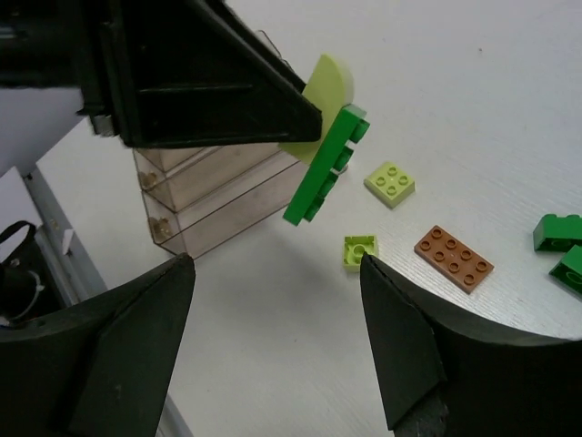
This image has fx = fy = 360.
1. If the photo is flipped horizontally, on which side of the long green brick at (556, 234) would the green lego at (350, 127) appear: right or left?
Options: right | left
right
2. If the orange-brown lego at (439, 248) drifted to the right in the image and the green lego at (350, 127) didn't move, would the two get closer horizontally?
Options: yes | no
no
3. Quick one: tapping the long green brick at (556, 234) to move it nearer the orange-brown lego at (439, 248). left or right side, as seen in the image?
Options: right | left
right
